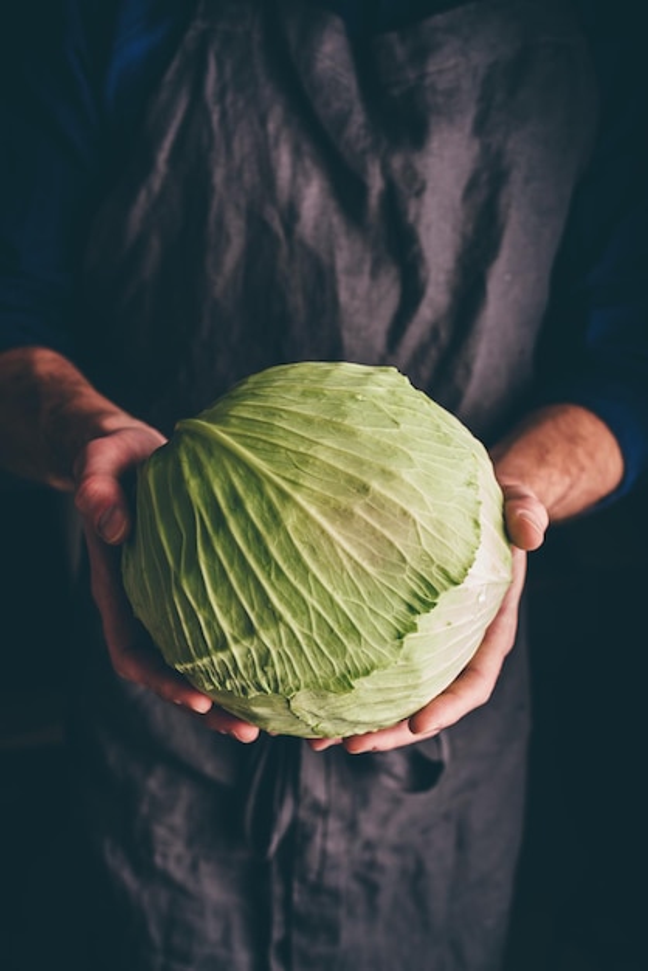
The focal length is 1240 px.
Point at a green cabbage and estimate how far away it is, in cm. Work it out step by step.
Pixel: (318, 548)
Endpoints: (129, 597), (501, 498)
Size in the image = sqrt((501 - 129)^2 + (597 - 498)^2) = 385 px
Actual size ≈ 20.0 cm
Depth = focal length * actual size / size in the image = 1240 * 20.0 / 385 = 64.4 cm
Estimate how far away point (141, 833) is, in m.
0.864
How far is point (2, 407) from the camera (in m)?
0.866
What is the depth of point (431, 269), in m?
0.793
